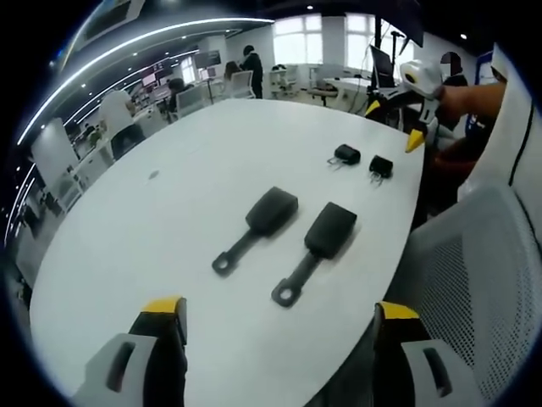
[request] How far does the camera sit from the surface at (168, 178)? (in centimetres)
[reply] 38.0 centimetres
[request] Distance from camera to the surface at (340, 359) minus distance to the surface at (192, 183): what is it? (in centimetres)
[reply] -21.2 centimetres
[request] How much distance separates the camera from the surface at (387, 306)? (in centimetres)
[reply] 8.4 centimetres
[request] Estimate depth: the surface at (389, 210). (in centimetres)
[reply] 27.5 centimetres
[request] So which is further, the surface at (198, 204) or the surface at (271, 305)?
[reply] the surface at (198, 204)
